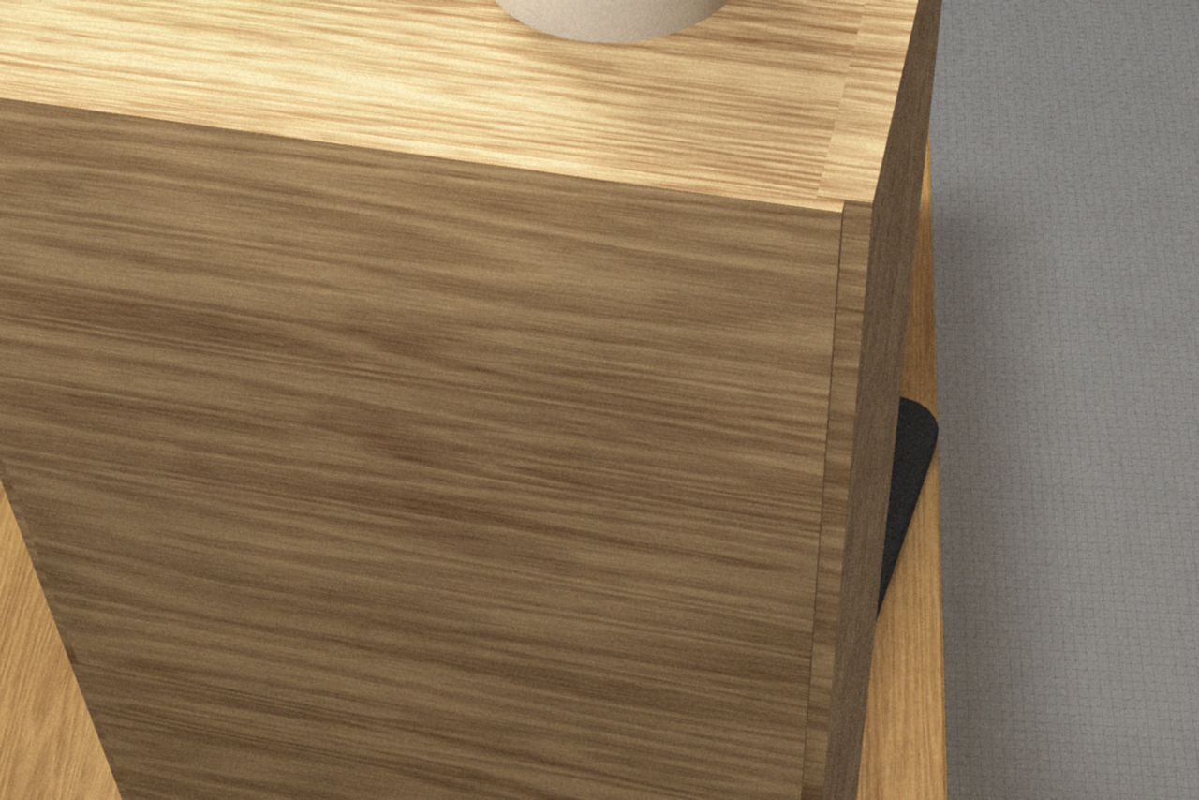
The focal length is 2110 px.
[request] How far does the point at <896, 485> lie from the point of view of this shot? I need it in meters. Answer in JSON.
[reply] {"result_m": 1.21}
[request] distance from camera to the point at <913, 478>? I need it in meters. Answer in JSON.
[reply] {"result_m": 1.21}
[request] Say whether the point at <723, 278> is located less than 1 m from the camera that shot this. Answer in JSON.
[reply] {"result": true}
